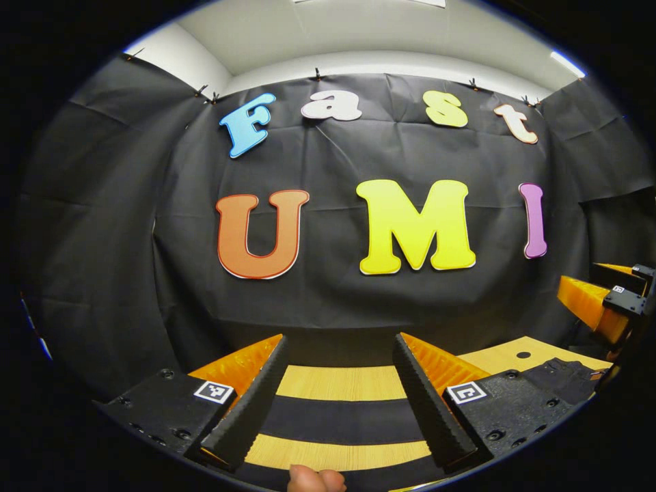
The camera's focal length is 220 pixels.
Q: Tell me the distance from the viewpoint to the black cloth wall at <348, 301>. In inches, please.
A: 22.1 inches
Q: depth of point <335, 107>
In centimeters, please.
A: 68.2 centimeters
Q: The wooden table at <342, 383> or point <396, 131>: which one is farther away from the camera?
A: point <396, 131>
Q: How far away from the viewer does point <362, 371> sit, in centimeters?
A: 52.5 centimeters
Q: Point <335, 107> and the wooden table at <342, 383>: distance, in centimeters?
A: 102.7 centimeters
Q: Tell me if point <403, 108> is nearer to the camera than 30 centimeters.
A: no
